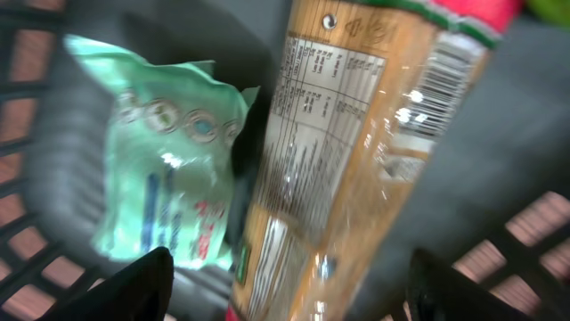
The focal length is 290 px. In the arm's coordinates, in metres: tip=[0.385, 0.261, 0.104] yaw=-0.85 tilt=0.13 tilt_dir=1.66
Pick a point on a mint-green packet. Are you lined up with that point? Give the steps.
Mint-green packet: pixel (176, 120)
Going straight down, the gripper lands at: (293, 202)
Offset right in the image: about -0.047 m
Offset up in the image: about 0.039 m
Image right, in the arm's axes = (cos(yaw), sin(yaw)) = (cos(-0.85), sin(-0.85)) = (0.660, -0.751)
Image up, in the arm's axes = (-sin(yaw), cos(yaw)) = (0.751, 0.660)
Move = offset right * image right + offset up * image up = -0.047 * (0.660, -0.751) + 0.039 * (0.751, 0.660) = (-0.002, 0.061) m
Target = tip + move = (0.385, 0.261) + (-0.002, 0.061) = (0.383, 0.322) m
Distance to move = sqrt((-0.002)^2 + 0.061^2) = 0.061 m
Lined up (within 0.02 m)? 0.061 >= 0.02, so no
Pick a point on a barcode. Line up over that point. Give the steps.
Barcode: pixel (436, 97)
Going straight down, the gripper lands at: (293, 202)
Offset right in the image: about 0.054 m
Offset up in the image: about 0.049 m
Image right, in the arm's axes = (cos(yaw), sin(yaw)) = (cos(-0.85), sin(-0.85)) = (0.660, -0.751)
Image up, in the arm's axes = (-sin(yaw), cos(yaw)) = (0.751, 0.660)
Move = offset right * image right + offset up * image up = 0.054 * (0.660, -0.751) + 0.049 * (0.751, 0.660) = (0.072, -0.008) m
Target = tip + move = (0.385, 0.261) + (0.072, -0.008) = (0.457, 0.253) m
Distance to move = sqrt(0.072^2 + (-0.008)^2) = 0.072 m
Lined up before moving (within 0.02 m)? 0.072 >= 0.02, so no
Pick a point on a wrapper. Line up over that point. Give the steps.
Wrapper: pixel (385, 58)
Going straight down, the gripper lands at: (293, 202)
Offset right in the image: about 0.031 m
Offset up in the image: about 0.063 m
Image right, in the arm's axes = (cos(yaw), sin(yaw)) = (cos(-0.85), sin(-0.85)) = (0.660, -0.751)
Image up, in the arm's axes = (-sin(yaw), cos(yaw)) = (0.751, 0.660)
Move = offset right * image right + offset up * image up = 0.031 * (0.660, -0.751) + 0.063 * (0.751, 0.660) = (0.068, 0.018) m
Target = tip + move = (0.385, 0.261) + (0.068, 0.018) = (0.453, 0.279) m
Distance to move = sqrt(0.068^2 + 0.018^2) = 0.070 m
Lined up before moving (within 0.02 m)? 0.070 >= 0.02, so no
